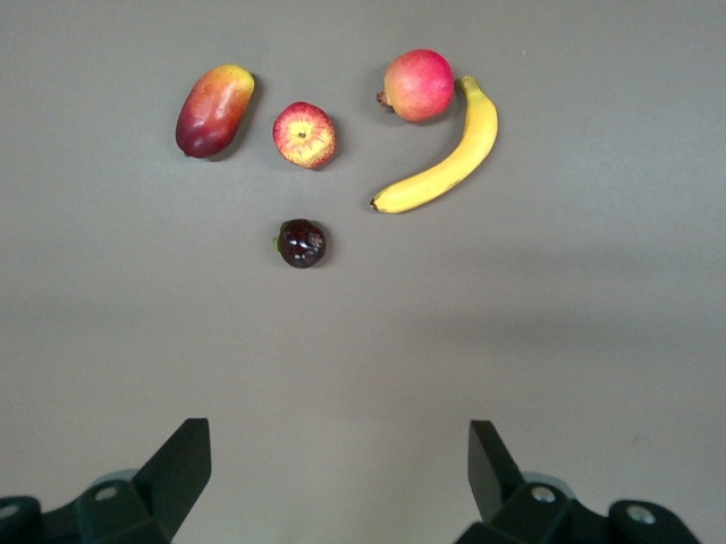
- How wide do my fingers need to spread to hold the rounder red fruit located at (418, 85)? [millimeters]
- 78 mm.
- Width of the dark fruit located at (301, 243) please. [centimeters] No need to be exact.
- 6 cm.
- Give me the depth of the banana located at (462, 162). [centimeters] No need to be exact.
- 51 cm.
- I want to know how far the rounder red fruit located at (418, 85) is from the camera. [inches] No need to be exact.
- 19 in.
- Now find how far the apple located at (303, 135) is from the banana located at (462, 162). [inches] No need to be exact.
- 7 in.
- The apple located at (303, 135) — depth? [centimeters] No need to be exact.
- 49 cm.
